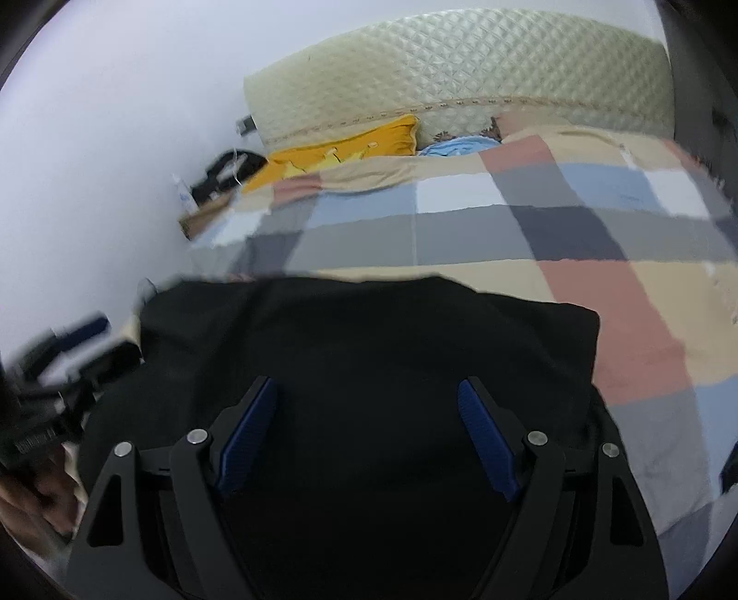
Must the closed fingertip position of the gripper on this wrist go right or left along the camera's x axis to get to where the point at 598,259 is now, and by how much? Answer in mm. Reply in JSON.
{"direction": "right", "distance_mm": 358}

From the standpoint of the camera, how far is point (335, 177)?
0.720m

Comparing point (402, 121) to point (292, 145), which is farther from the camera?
point (292, 145)

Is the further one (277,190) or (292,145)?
(292,145)

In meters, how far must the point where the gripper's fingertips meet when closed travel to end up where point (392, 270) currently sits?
0.337

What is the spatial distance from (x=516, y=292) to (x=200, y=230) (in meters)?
1.346

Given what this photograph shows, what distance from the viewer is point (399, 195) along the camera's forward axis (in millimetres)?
625

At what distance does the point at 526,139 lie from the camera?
55.7 cm

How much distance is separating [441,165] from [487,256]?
37.9 cm

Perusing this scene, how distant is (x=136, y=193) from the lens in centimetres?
91.8

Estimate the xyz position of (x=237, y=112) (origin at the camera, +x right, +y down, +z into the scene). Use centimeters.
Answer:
(-65.4, -96.1, 108.0)

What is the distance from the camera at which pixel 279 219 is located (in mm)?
715

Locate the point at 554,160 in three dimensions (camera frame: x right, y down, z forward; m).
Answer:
(0.437, -0.334, 0.494)

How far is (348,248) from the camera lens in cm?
53.5

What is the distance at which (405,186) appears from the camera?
64.6 centimetres

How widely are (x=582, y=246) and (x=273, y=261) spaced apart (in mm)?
594

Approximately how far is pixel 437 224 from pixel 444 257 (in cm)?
9.9

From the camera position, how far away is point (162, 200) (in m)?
1.059

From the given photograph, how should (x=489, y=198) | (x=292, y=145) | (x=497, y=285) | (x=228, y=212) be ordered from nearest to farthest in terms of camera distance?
(x=497, y=285) → (x=489, y=198) → (x=228, y=212) → (x=292, y=145)

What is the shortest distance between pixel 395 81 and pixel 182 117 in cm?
114.9

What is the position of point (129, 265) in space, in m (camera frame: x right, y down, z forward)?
(-1.082, -0.175, 0.948)

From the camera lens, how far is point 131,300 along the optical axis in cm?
97.4

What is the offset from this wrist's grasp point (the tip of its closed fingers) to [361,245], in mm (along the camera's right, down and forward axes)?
(-11, -146, 398)

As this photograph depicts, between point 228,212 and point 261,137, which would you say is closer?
point 228,212

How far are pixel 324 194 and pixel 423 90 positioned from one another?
524mm

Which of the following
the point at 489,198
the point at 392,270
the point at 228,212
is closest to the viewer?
the point at 392,270

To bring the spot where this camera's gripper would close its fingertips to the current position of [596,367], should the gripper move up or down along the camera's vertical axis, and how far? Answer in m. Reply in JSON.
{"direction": "down", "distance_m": 0.034}
